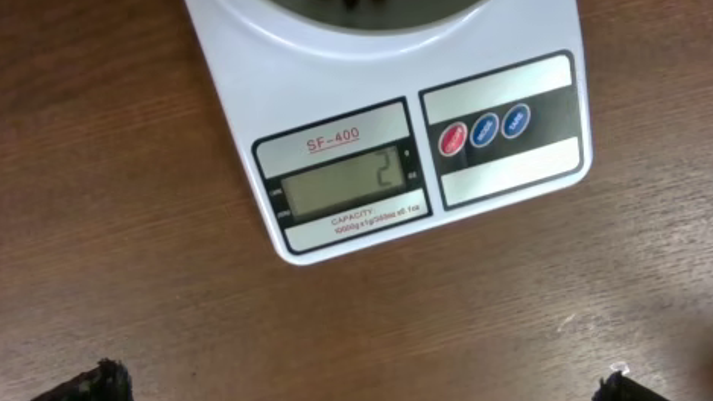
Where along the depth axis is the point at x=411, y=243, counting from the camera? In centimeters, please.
24.6

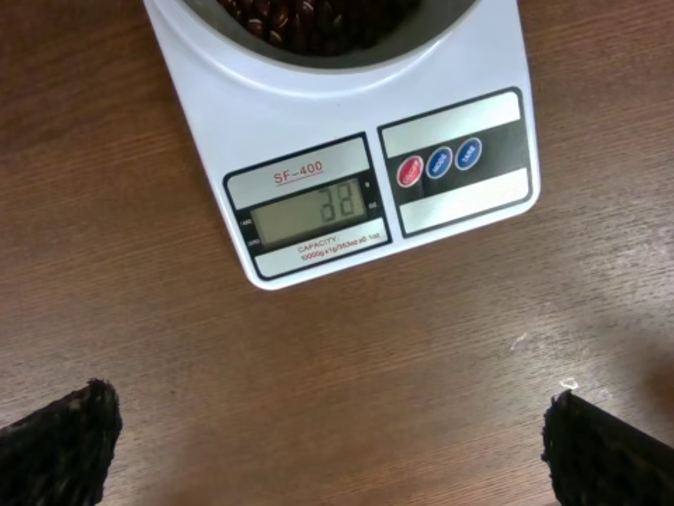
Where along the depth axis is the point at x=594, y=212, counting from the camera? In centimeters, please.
24.9

